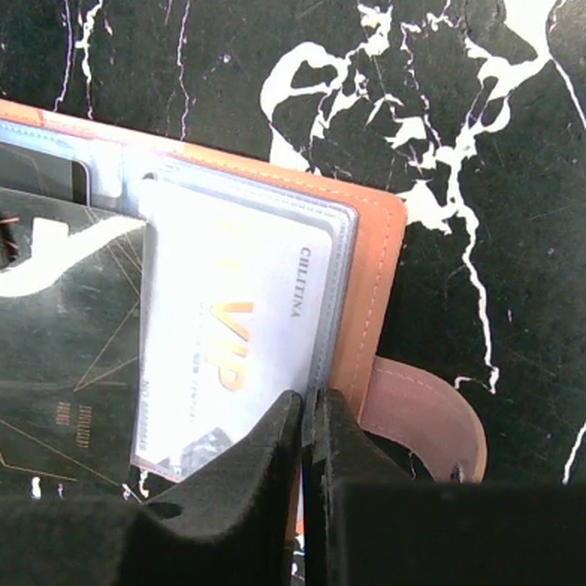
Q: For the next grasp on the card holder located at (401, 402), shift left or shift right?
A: right
